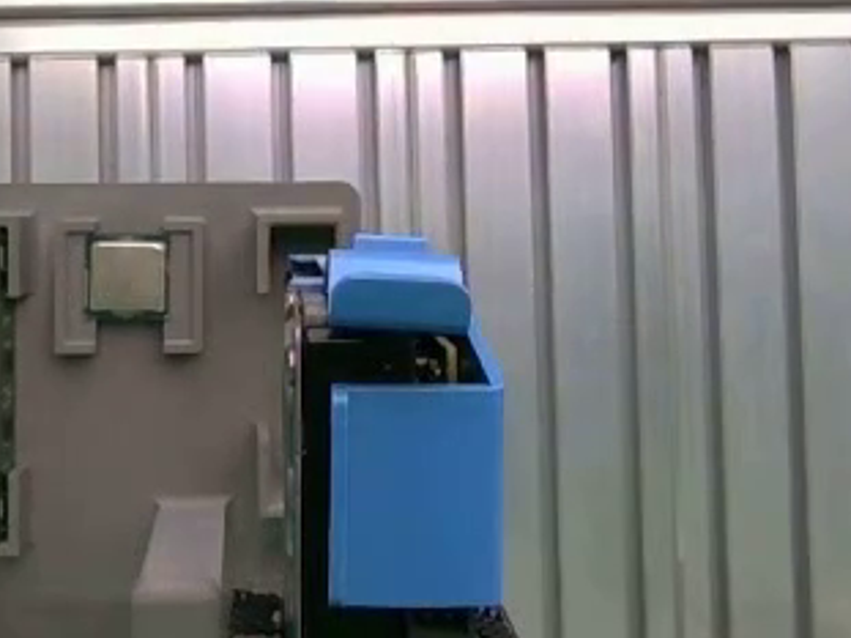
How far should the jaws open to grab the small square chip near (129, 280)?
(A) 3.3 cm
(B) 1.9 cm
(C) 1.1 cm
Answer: A
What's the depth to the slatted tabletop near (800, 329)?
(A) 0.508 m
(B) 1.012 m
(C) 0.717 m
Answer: A
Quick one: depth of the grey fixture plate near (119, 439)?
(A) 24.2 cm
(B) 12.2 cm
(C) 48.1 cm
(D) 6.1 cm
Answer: C
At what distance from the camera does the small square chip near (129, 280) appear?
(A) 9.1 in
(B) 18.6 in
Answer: B
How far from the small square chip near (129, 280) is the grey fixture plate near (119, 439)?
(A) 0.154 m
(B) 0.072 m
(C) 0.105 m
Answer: B
